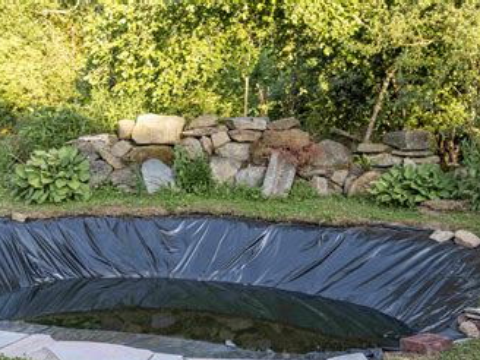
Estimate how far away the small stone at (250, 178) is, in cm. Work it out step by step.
Edge pixels: (235, 176), (264, 176)
Real size ≈ 32.6 cm
Apparent size = 264 − 235 = 29 px
Focal length ≈ 680 px
Depth = focal length × real size ÷ apparent size = 680 × 32.6 ÷ 29 = 764.4 cm
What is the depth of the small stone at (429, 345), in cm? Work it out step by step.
Edge pixels: (399, 343), (452, 343)
Real size ≈ 29.9 cm
Apparent size = 452 − 399 = 53 px
Depth = focal length × real size ÷ apparent size = 680 × 29.9 ÷ 53 = 383.6 cm
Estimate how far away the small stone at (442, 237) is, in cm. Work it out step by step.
Edge pixels: (429, 235), (453, 237)
Real size ≈ 20.7 cm
Apparent size = √((453 − 429)² + (237 − 235)²) = 24 px
Depth = focal length × real size ÷ apparent size = 680 × 20.7 ÷ 24 = 586.5 cm
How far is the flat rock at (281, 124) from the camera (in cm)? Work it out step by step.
Edge pixels: (266, 126), (299, 121)
Real size ≈ 38.4 cm
Apparent size = √((299 − 266)² + (126 − 121)²) = 33 px
Depth = focal length × real size ÷ apparent size = 680 × 38.4 ÷ 33 = 791.3 cm
